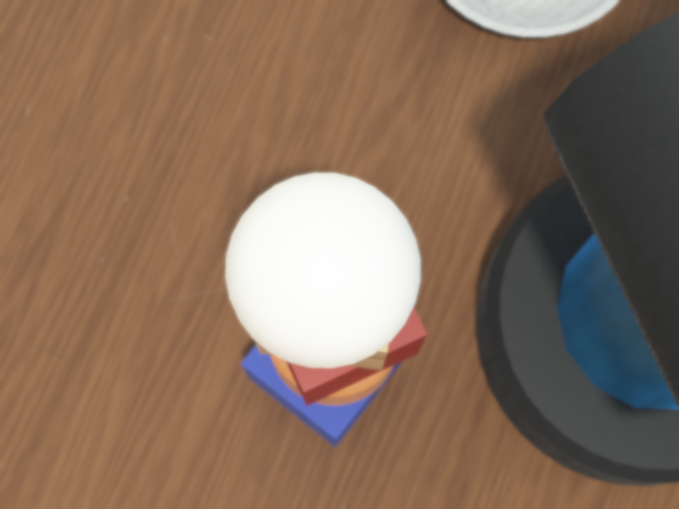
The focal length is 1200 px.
For the ball at (322, 270) and point (338, 114), which is farther from the camera?
=> Point (338, 114) is the more distant one.
Range to point (311, 200)?
=> Maybe 24.8 centimetres.
How far back from the lens is point (556, 328)?
=> Approximately 38.4 centimetres.
Is it more than 99 centimetres from the camera to point (75, 463)?
=> no
What is the distance between the camera and point (605, 467)?
=> That's 37.6 centimetres.
Estimate the true distance between the ball at (322, 270) and point (75, 463).
=> It comes to 19.8 centimetres.
What's the distance from my viewpoint to point (571, 187)?
=> Maybe 39.4 centimetres.
Depth estimate for point (615, 379), please.
=> Point (615, 379) sits about 35.7 centimetres away.
